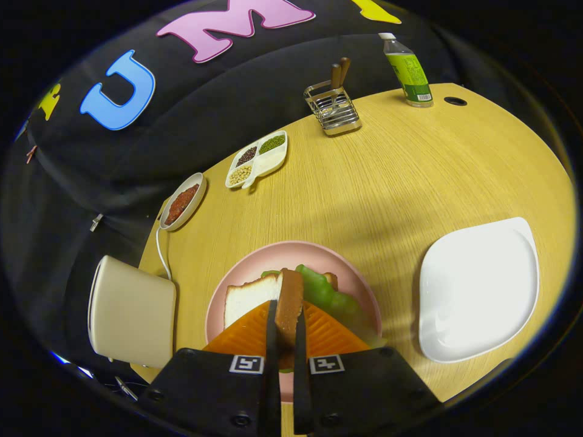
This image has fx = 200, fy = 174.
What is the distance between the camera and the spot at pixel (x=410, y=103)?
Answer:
about 28.6 cm
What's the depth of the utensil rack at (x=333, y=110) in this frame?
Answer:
about 32.3 cm
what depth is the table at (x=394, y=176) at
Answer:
about 23.0 cm
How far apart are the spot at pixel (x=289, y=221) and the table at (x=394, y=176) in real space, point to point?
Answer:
about 16.0 cm
